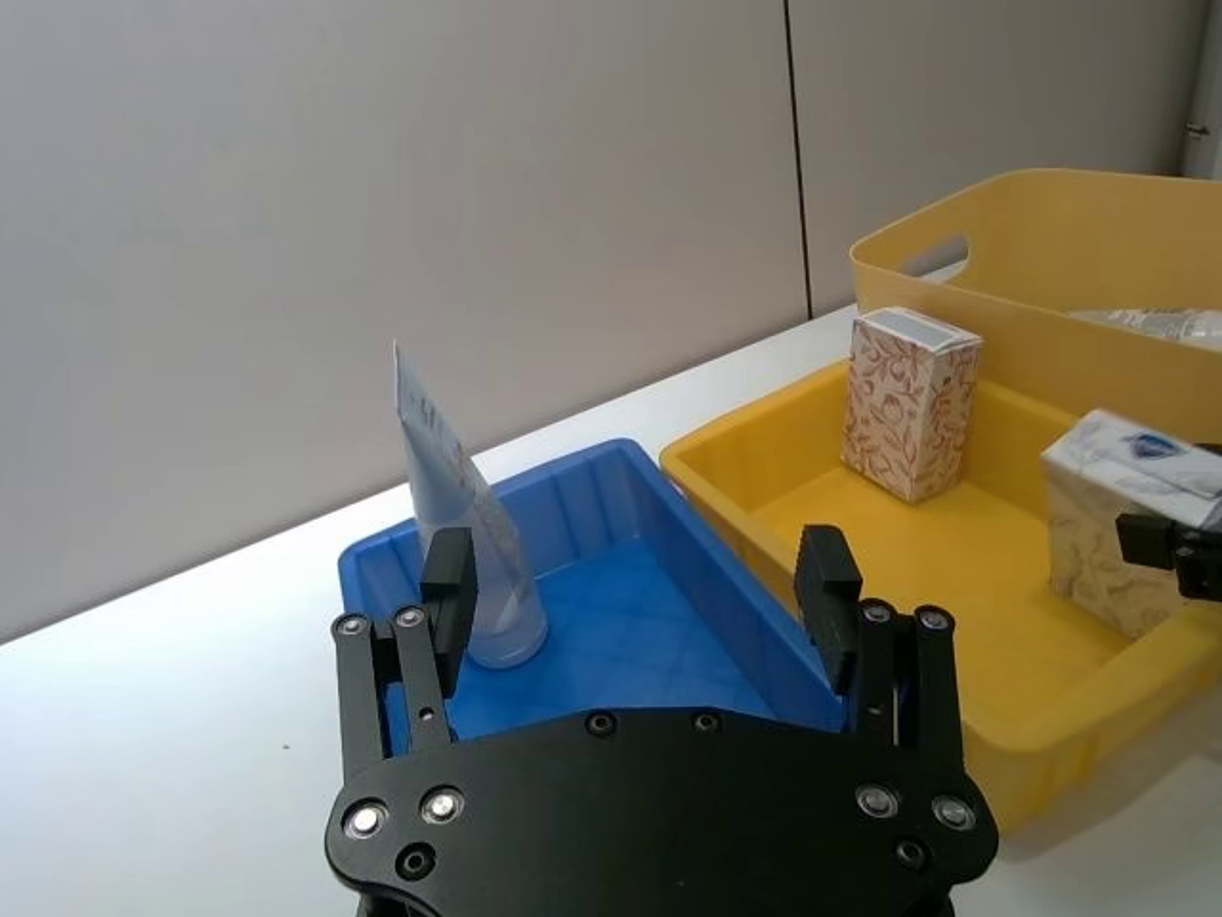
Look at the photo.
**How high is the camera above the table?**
29.5 cm

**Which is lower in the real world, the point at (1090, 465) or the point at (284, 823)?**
the point at (284, 823)

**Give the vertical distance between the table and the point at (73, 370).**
14.6 cm

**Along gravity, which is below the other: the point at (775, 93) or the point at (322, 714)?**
the point at (322, 714)

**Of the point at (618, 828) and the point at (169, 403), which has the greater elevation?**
the point at (618, 828)

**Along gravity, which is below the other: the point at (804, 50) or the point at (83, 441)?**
the point at (83, 441)

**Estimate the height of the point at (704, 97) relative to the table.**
20.4 cm

